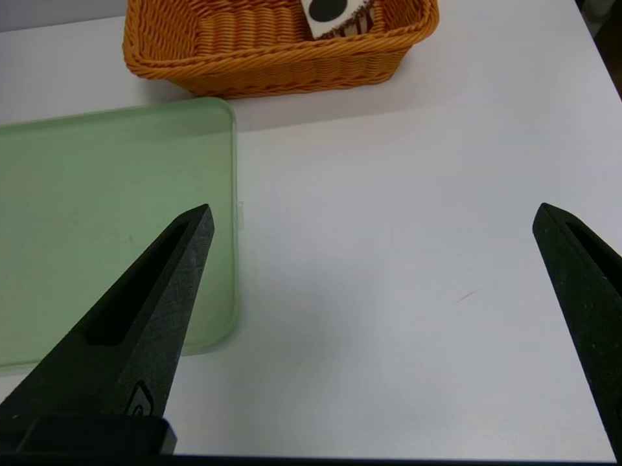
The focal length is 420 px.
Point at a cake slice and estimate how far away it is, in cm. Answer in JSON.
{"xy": [339, 20], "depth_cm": 41.4}
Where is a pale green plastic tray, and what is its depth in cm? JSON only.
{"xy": [51, 195], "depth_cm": 43.5}
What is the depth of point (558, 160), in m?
0.412
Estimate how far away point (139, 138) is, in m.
0.456
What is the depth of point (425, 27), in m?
0.372
